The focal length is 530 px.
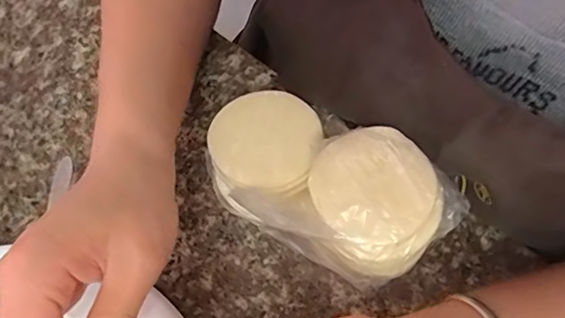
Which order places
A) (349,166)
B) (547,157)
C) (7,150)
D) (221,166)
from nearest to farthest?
(547,157), (349,166), (221,166), (7,150)

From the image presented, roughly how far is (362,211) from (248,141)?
0.292 ft

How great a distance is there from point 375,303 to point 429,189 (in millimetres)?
92

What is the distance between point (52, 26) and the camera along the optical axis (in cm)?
39.8

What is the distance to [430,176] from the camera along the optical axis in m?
0.27

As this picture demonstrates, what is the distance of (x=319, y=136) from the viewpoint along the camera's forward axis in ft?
1.04

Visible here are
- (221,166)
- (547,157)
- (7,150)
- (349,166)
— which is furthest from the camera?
(7,150)

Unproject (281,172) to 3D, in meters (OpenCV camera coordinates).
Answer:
(-0.001, 0.008, 0.309)

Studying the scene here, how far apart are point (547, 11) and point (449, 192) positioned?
10.0 cm

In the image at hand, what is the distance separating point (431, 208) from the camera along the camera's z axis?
26.7cm

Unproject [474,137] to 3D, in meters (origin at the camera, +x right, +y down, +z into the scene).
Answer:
(0.087, -0.010, 0.240)

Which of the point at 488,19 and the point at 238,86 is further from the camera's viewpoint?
the point at 238,86

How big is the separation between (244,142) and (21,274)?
0.15 meters

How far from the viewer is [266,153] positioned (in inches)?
12.39

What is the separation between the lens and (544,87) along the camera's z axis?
0.24m

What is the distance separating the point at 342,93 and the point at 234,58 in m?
0.11

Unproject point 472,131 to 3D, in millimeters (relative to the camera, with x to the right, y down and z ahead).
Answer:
(85, -12, 238)

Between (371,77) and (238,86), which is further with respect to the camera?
(238,86)

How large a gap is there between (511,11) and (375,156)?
0.306 ft

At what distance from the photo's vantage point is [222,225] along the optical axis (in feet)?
1.12

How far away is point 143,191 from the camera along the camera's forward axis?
0.24 metres

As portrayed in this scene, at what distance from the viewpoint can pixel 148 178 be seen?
24.7 cm

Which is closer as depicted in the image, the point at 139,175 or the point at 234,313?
the point at 139,175
